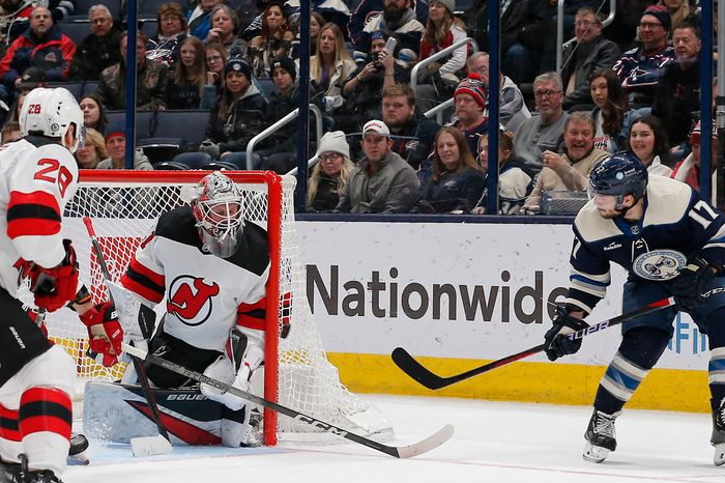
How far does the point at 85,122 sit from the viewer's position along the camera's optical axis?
14708 millimetres

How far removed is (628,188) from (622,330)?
0.70m

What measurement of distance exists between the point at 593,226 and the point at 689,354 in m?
2.19

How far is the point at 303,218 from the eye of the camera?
12.4 m

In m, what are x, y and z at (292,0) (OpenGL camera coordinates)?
(-0.40, 1.38, -15.66)

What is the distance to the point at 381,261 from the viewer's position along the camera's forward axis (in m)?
12.0

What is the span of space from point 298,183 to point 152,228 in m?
2.63

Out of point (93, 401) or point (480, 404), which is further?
point (480, 404)

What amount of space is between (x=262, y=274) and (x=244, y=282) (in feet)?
0.27

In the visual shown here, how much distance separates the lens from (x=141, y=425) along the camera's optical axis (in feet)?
29.6

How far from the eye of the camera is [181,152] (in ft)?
48.5

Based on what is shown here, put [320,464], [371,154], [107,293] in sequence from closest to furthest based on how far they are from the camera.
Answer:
[320,464] → [107,293] → [371,154]

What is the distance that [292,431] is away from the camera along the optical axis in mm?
9493

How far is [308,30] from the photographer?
40.6 ft

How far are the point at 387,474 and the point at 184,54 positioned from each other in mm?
7789

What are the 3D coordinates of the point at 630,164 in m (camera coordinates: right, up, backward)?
(0.84, 0.24, -8.53)

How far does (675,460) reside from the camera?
29.0ft

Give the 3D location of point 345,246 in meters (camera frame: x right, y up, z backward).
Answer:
(-0.08, -0.02, -12.18)

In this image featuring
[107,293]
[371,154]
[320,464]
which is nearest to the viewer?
[320,464]

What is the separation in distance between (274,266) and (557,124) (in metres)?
3.27

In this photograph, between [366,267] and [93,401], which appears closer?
[93,401]

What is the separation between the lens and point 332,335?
1217 centimetres
